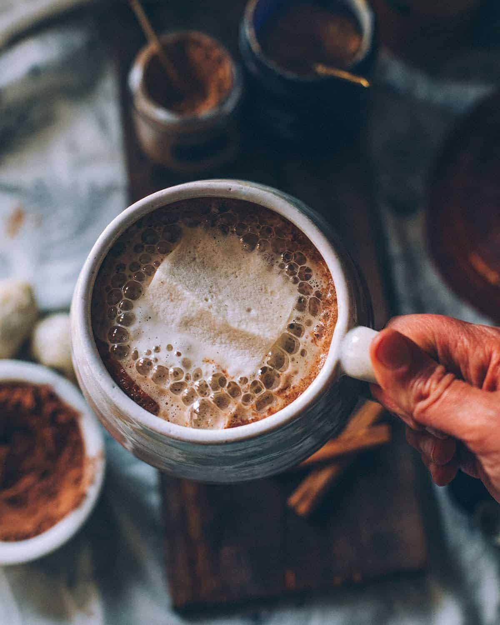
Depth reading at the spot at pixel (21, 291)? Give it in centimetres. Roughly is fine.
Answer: 53
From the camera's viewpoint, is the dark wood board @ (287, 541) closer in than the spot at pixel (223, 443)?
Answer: No
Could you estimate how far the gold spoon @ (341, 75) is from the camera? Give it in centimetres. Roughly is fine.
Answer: 51
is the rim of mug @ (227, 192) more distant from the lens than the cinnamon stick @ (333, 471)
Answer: No
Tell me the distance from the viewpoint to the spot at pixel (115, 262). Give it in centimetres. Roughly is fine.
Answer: 40
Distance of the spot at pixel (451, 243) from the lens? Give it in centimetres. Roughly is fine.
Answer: 56
